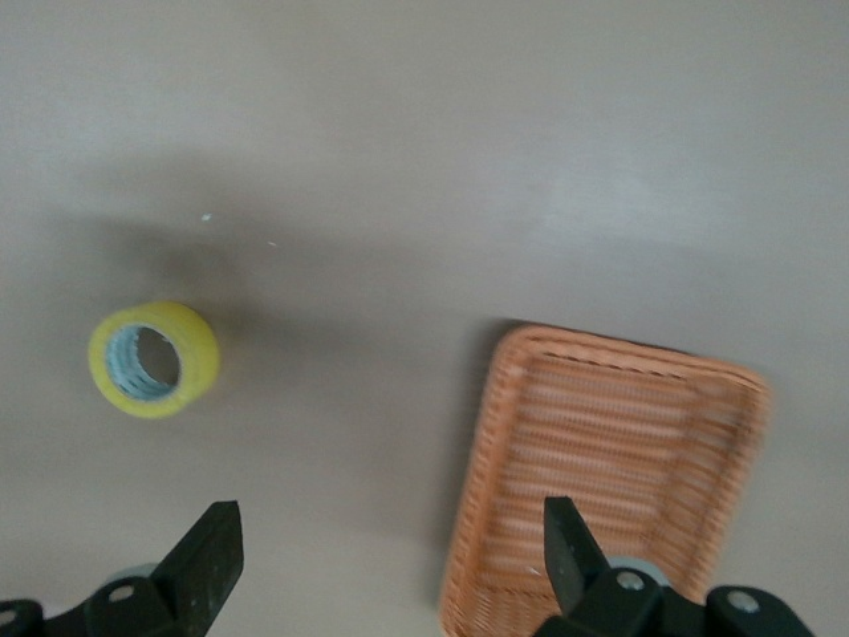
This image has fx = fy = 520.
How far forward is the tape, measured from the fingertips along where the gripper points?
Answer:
34.0 cm
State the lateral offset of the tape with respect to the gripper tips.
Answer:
28.5 cm left
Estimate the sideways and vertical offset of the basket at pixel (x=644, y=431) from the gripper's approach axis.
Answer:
23.1 cm right, 9.2 cm down
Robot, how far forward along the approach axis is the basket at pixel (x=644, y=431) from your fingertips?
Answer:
33.9 cm
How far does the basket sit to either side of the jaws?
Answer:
23.1 cm right
